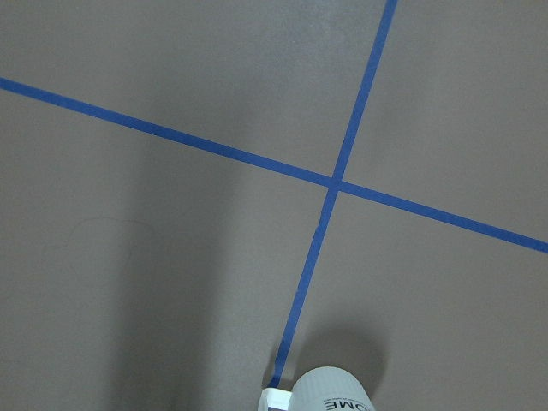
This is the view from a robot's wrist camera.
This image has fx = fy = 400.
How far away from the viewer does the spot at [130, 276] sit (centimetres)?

Roughly 38.0 cm from the viewpoint.

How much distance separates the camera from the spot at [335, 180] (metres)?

That's 0.380 m.

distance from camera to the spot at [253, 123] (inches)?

14.8 in from the camera.

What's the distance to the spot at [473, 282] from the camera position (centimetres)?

The depth is 38.6 cm.

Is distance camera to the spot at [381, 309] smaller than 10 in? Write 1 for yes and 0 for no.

0

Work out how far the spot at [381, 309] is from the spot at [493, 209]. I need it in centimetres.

About 14.6 cm.

